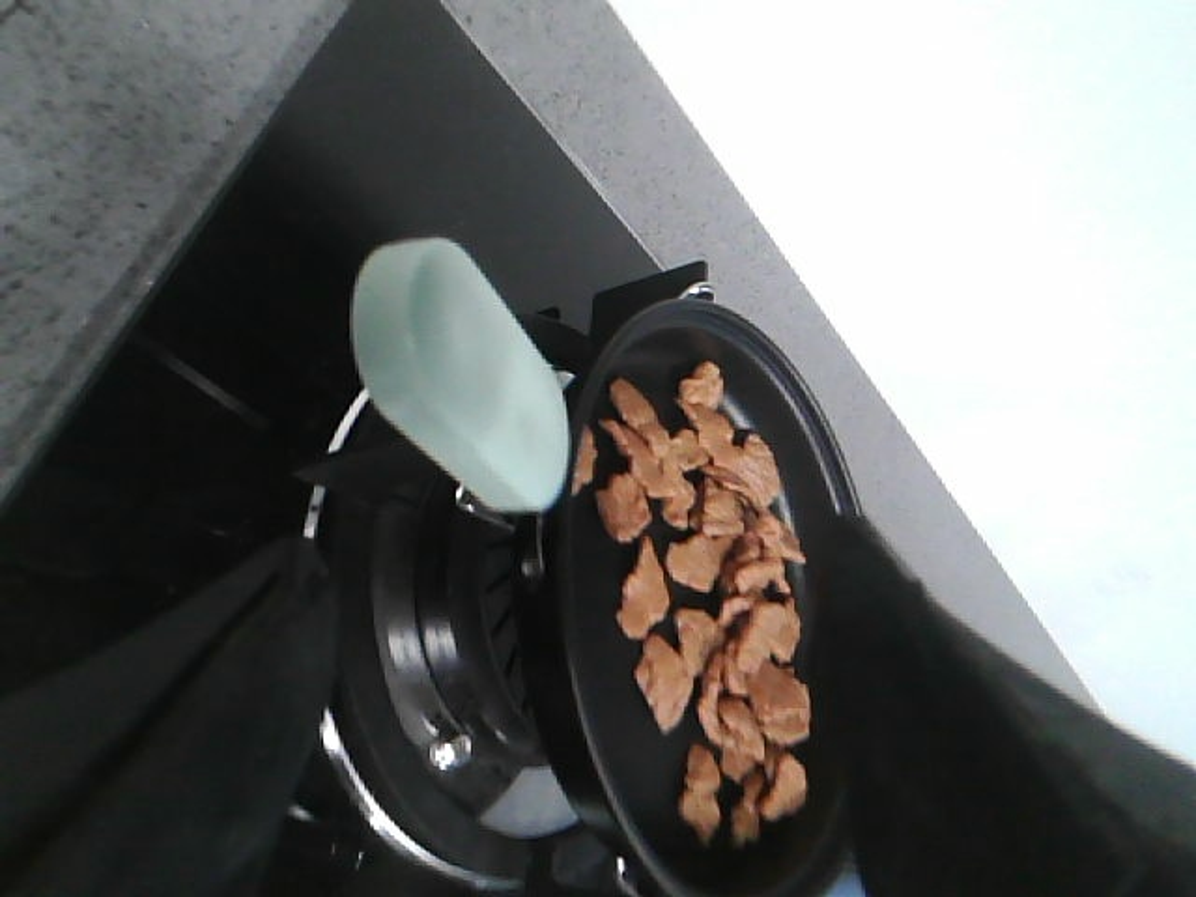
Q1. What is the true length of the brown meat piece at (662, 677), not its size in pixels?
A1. 2.3cm.

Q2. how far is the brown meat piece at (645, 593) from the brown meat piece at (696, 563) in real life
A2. 2.6cm.

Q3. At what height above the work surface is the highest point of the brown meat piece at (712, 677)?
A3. 7.5cm.

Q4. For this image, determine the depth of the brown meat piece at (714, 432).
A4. 29.4cm.

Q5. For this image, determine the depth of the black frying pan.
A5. 19.9cm.

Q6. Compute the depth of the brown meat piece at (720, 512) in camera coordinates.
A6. 27.7cm.

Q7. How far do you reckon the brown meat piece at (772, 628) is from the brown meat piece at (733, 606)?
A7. 1.7cm.

